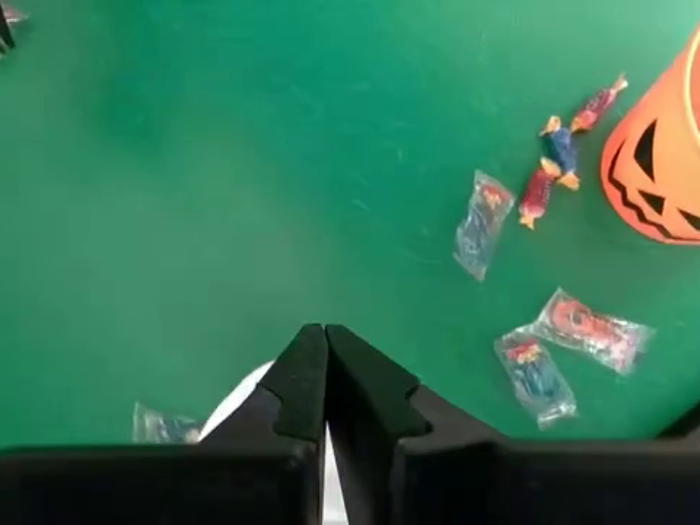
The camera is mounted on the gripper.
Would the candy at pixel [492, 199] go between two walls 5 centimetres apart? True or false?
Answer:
true
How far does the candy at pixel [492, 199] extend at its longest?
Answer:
7.5 centimetres
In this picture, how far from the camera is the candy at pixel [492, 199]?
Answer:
36.6 centimetres
